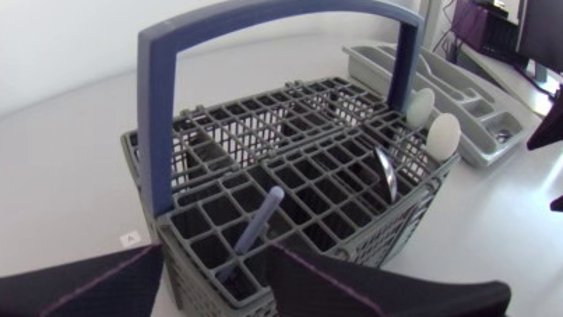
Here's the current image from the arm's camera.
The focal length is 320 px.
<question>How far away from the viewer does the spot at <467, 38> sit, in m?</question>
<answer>Around 1.167 metres</answer>
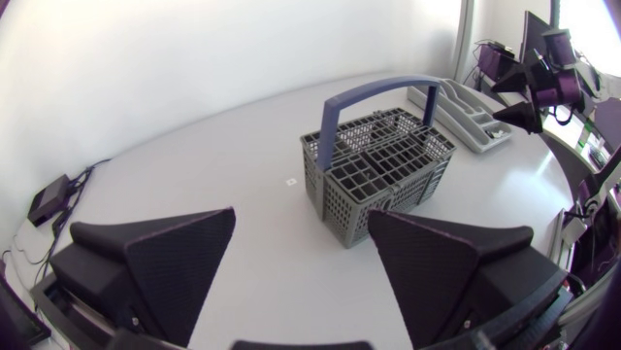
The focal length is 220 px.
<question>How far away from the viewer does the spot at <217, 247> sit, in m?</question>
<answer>Around 0.085 metres</answer>
